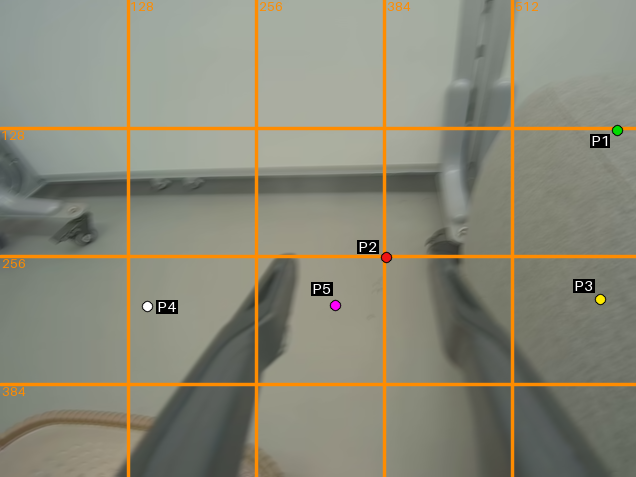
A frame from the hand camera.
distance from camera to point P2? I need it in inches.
23.0
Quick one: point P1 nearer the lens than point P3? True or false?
false
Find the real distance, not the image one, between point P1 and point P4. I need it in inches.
25.8
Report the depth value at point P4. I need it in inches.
23.5
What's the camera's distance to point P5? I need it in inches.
20.9
